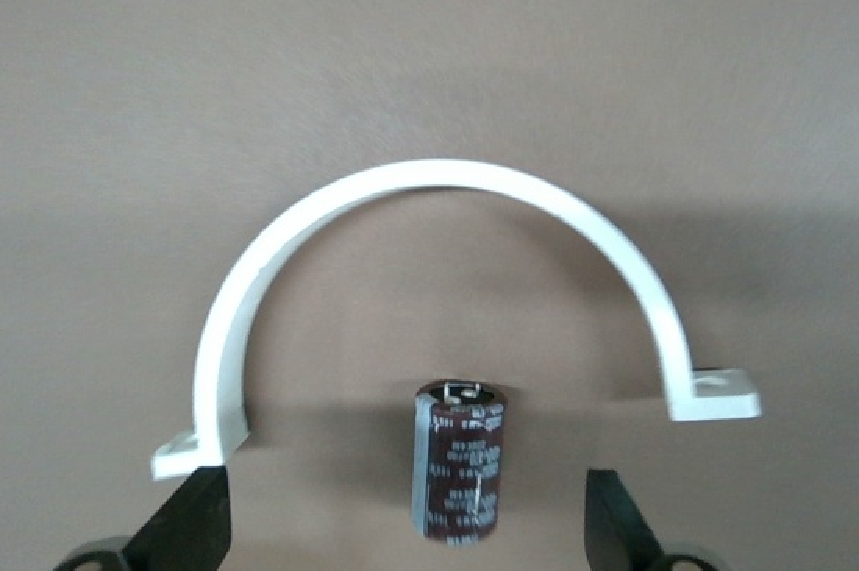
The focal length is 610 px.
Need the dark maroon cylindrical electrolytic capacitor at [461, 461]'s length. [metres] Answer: 0.053 metres
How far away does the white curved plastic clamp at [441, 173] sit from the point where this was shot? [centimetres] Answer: 18.4 centimetres
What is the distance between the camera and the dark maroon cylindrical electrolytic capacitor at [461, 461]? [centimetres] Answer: 19.2 centimetres
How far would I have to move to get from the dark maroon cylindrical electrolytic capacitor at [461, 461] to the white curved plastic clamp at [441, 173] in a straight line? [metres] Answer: 0.090 metres
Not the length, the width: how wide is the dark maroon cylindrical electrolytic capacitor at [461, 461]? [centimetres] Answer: 2.9 centimetres
